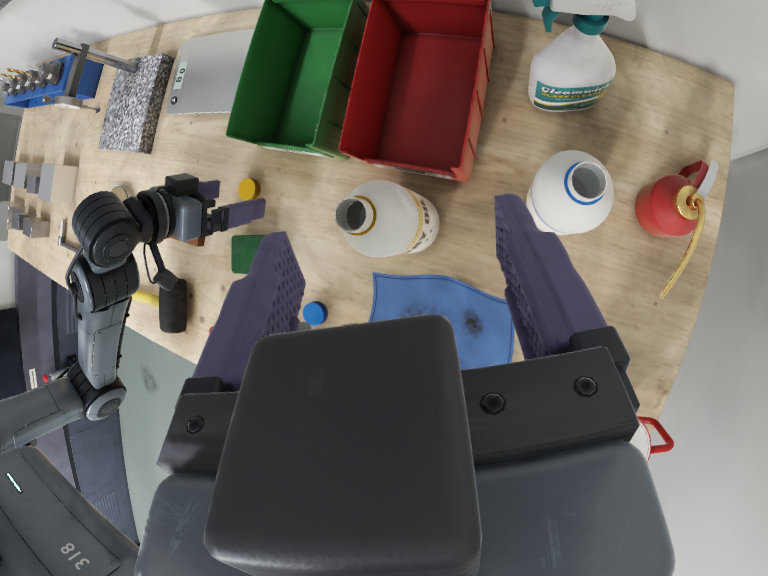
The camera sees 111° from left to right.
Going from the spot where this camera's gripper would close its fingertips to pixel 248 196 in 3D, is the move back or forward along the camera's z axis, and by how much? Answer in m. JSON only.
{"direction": "forward", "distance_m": 0.467}

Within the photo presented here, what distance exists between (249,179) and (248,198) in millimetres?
32

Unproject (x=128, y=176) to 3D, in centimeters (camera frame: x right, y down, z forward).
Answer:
(-57.9, -25.3, 74.2)

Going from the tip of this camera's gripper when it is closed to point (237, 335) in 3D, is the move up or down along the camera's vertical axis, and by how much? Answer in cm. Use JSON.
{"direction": "down", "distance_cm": 3.3}

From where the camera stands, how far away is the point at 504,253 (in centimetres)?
13.8

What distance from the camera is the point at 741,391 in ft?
1.60

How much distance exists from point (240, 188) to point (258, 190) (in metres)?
0.03

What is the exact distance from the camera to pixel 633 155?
45.3 centimetres

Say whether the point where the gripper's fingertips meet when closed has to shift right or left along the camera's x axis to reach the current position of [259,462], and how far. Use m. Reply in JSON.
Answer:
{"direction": "left", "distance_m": 0.019}

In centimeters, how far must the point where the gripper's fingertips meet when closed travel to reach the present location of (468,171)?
36.7

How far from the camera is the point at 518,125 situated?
49.9cm

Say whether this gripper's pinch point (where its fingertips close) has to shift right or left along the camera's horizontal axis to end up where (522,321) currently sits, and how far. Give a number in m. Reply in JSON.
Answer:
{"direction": "right", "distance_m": 0.041}

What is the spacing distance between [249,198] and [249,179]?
3.2cm

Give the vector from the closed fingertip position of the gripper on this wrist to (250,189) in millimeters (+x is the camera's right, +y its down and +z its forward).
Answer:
(-227, -146, 465)

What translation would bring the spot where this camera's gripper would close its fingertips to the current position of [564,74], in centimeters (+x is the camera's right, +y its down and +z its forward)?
(19.5, -21.7, 20.4)

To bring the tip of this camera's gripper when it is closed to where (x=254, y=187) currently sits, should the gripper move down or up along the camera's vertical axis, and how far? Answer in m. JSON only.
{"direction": "up", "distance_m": 0.148}

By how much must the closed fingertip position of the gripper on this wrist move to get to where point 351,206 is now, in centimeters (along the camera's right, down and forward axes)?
(-4.1, -7.5, 28.9)

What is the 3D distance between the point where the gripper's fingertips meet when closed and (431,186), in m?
0.41

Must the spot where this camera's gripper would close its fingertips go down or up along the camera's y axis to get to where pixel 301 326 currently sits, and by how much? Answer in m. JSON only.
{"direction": "down", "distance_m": 0.025}

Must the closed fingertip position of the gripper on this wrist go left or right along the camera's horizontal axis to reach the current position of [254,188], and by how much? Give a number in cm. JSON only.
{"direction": "left", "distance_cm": 21.9}
